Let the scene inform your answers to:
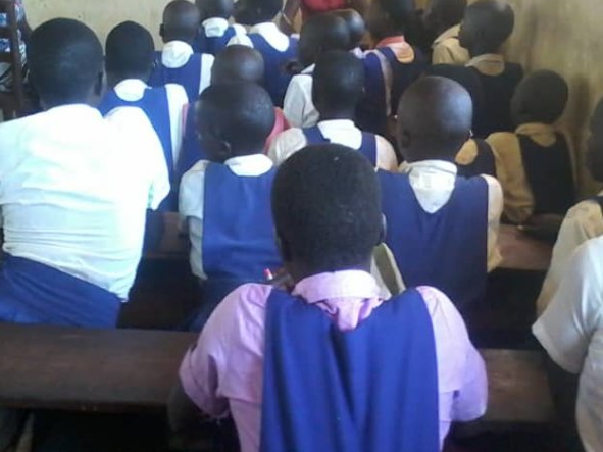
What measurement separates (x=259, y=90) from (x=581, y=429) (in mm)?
1160

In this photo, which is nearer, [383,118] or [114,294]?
[114,294]

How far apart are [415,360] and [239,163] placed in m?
1.00

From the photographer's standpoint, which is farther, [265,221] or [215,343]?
[265,221]

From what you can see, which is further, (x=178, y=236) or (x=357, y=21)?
(x=357, y=21)

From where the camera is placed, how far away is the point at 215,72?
319 centimetres

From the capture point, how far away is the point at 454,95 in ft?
7.46

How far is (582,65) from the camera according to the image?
10.4ft

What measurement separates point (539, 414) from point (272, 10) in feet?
11.5

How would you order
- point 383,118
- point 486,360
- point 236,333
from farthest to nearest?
point 383,118 → point 486,360 → point 236,333

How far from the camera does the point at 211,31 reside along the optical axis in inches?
158

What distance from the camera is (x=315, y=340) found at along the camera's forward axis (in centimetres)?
124

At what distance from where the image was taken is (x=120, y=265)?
2.07m

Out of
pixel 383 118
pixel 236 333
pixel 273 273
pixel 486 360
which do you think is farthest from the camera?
pixel 383 118

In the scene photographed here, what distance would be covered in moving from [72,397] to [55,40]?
0.90 meters

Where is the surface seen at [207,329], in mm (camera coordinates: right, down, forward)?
(-130, 143, 1341)

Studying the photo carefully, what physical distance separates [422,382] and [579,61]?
7.32 feet

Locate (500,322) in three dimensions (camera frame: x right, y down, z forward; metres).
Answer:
(0.49, 0.24, 2.34)

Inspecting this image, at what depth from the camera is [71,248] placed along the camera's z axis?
2.01 m

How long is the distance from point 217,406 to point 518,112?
5.91 feet

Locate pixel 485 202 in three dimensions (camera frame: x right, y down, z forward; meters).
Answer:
(0.41, -0.05, 2.13)

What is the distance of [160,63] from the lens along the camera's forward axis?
12.0 feet

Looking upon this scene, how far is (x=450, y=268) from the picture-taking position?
2149mm
